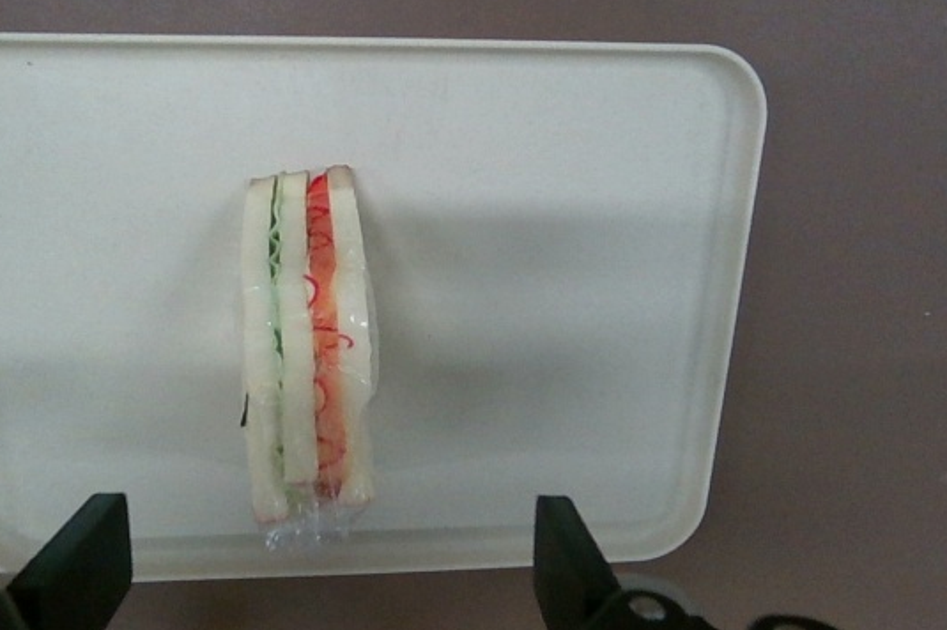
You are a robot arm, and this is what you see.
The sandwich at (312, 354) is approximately 5.2 cm in width.
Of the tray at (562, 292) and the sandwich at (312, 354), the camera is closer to the sandwich.
